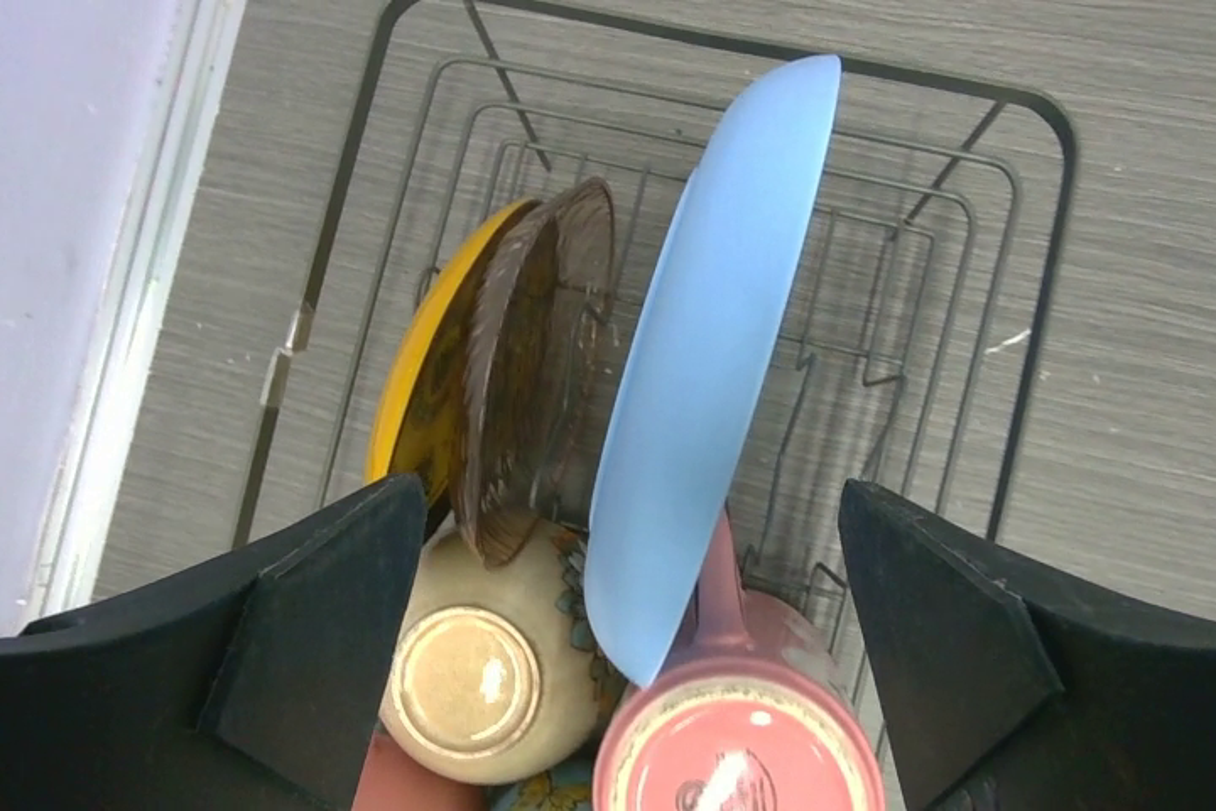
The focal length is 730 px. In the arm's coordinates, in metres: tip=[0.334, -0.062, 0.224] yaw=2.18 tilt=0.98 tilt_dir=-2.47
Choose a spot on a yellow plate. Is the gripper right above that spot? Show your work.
Yellow plate: at (419, 406)
Going straight down, the gripper lands at: (634, 495)
Error right in the image: about -0.070 m
Error up in the image: about 0.026 m
Image right, in the arm's axes = (cos(yaw), sin(yaw)) = (cos(2.18), sin(2.18)) = (-0.572, 0.820)
Image up, in the arm's axes = (-sin(yaw), cos(yaw)) = (-0.820, -0.572)
Move = error right * image right + error up * image up = -0.070 * (-0.572, 0.820) + 0.026 * (-0.820, -0.572) = (0.019, -0.072) m
New position = tip + move = (0.334, -0.062) + (0.019, -0.072) = (0.353, -0.134) m
Length of the move = sqrt(0.019^2 + (-0.072)^2) = 0.074 m
Lined up (within 0.02 m)? 0.074 >= 0.02, so no
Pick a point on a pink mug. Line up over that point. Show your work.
Pink mug: at (738, 739)
Going straight down, the gripper lands at: (634, 495)
Error right in the image: about 0.026 m
Error up in the image: about -0.071 m
Image right, in the arm's axes = (cos(yaw), sin(yaw)) = (cos(2.18), sin(2.18)) = (-0.572, 0.820)
Image up, in the arm's axes = (-sin(yaw), cos(yaw)) = (-0.820, -0.572)
Move = error right * image right + error up * image up = 0.026 * (-0.572, 0.820) + (-0.071) * (-0.820, -0.572) = (0.043, 0.062) m
New position = tip + move = (0.334, -0.062) + (0.043, 0.062) = (0.377, 0.000) m
Length of the move = sqrt(0.043^2 + 0.062^2) = 0.075 m
Already lined up (within 0.02 m)? 0.075 >= 0.02, so no
